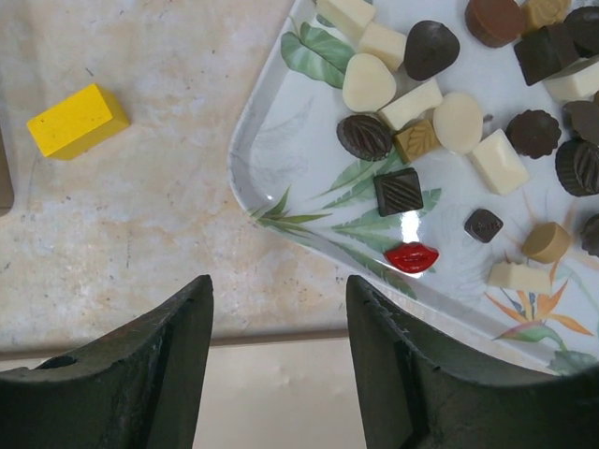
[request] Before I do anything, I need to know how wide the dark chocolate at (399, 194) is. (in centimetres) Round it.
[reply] roughly 3 cm
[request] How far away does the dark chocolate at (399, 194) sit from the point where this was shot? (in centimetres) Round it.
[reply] roughly 25 cm
